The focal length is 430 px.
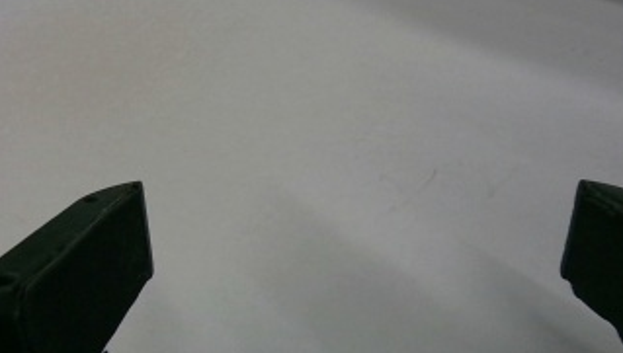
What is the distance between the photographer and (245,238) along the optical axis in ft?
0.46

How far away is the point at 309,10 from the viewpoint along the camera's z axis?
0.684 ft

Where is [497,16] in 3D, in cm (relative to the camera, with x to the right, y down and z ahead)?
(8.0, -6.9, 18.0)

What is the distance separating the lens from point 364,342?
0.12 meters

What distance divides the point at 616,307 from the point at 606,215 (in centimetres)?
1.7

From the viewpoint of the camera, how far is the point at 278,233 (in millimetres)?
139

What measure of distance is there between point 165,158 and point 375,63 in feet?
0.31

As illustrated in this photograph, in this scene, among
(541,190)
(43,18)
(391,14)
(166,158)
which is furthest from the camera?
(43,18)

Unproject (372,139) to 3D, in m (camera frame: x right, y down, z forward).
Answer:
(0.022, -0.014, 0.155)

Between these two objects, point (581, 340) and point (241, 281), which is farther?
point (241, 281)

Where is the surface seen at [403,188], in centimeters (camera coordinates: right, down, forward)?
(3.0, 0.4, 14.0)

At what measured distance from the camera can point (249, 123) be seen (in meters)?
0.17

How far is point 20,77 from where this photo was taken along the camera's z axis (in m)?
0.22

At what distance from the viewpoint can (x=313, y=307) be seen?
0.12 meters

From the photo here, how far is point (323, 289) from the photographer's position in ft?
0.41

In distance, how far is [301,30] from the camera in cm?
20.0

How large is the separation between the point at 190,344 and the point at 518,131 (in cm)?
12.5

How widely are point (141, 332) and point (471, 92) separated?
140 millimetres

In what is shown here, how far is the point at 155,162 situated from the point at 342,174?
0.08 m

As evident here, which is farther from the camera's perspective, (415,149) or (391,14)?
(391,14)

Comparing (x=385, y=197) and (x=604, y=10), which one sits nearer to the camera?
(x=385, y=197)

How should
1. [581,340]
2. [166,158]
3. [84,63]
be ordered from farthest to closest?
1. [84,63]
2. [166,158]
3. [581,340]

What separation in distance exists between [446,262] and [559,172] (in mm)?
48
